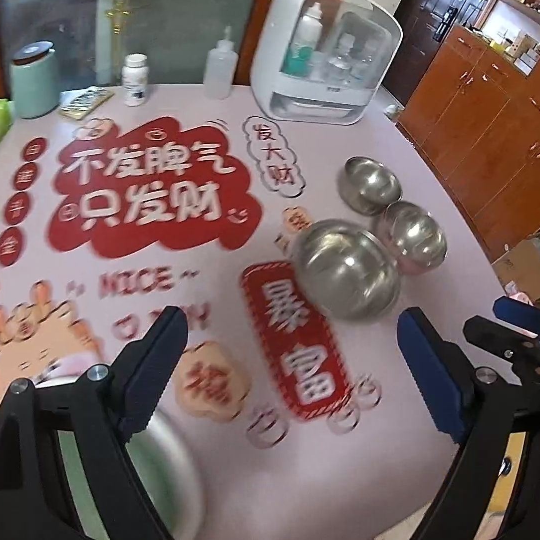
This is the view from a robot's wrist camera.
The physical width of the plain steel bowl located at (345, 270) comes out to one hundred fifty-two millimetres.
Of the wide-rimmed steel bowl located at (411, 234) and the white appliance located at (334, 88), the lower depth value goes to the wide-rimmed steel bowl.
The distance separating the plain steel bowl located at (345, 270) and the white appliance located at (334, 88) is roughly three hundred sixty-eight millimetres.
